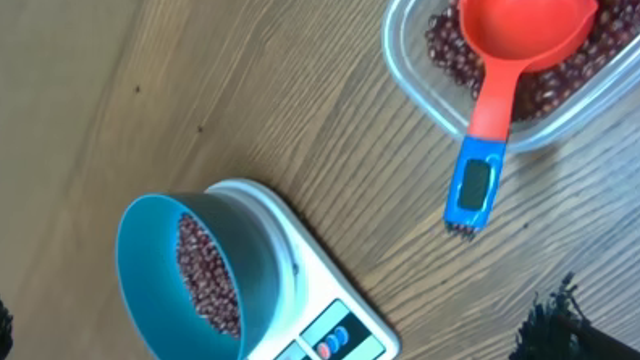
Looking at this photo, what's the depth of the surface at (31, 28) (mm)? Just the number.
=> 490
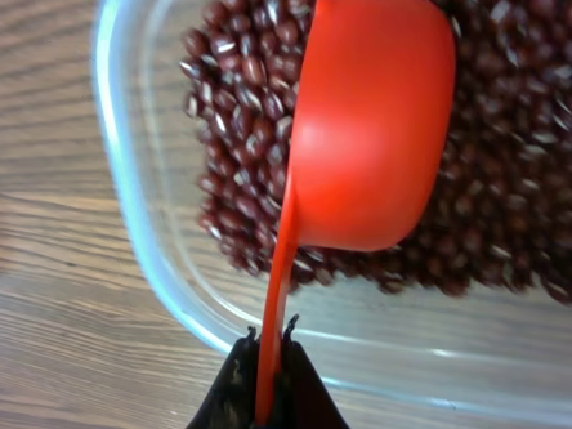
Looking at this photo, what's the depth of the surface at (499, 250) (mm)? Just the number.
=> 122
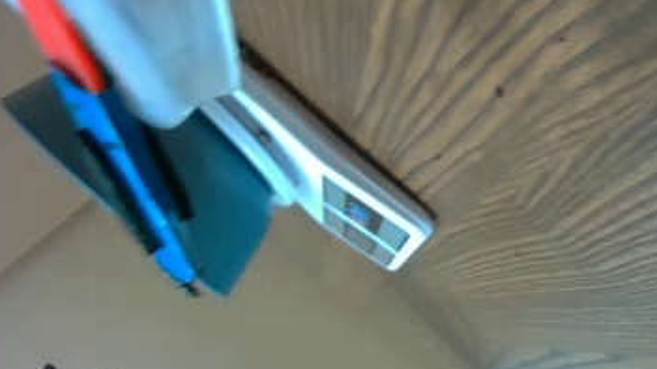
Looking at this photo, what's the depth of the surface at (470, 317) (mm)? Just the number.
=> 432
